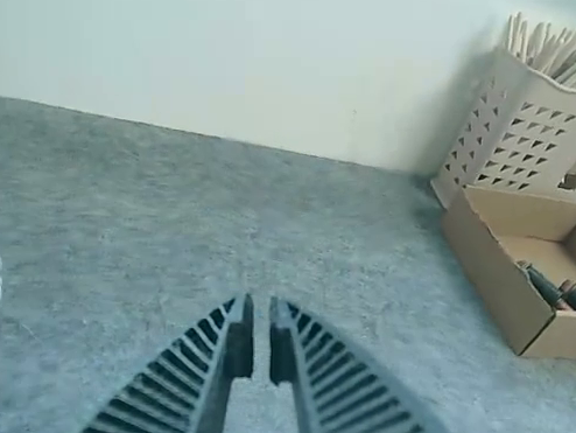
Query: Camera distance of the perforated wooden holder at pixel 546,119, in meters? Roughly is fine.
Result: 0.47 m
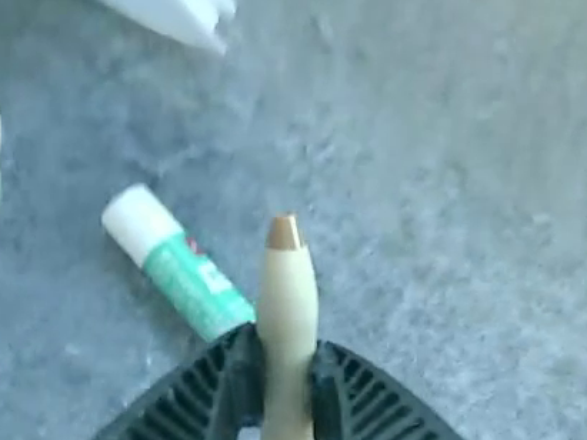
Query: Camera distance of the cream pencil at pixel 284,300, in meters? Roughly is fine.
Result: 0.12 m
